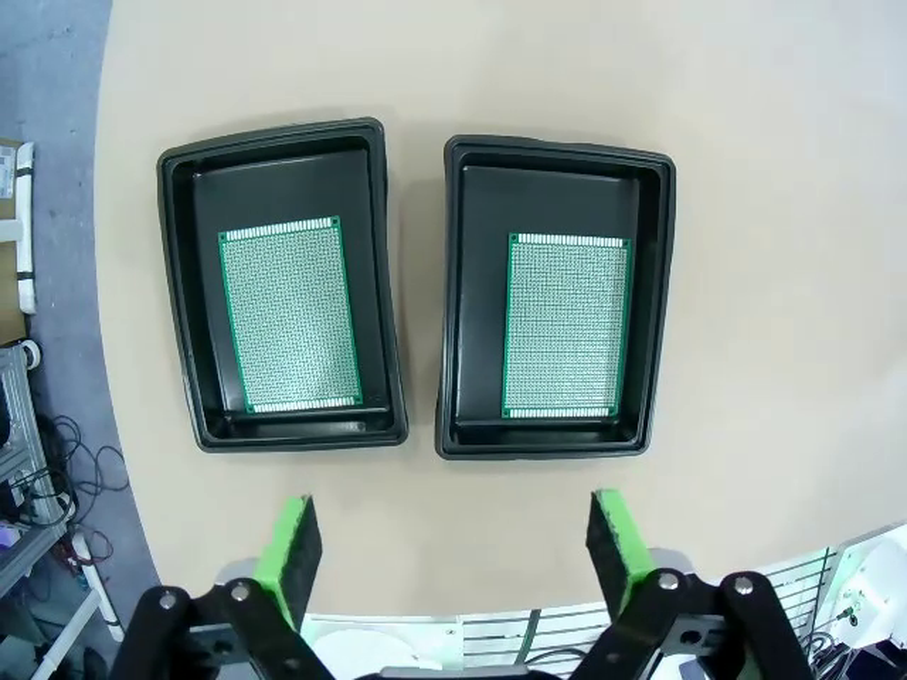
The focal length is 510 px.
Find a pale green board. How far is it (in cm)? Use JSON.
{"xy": [288, 316], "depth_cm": 30.8}
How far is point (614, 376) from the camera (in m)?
0.331
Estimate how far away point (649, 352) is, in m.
0.298
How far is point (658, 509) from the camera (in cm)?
36.0
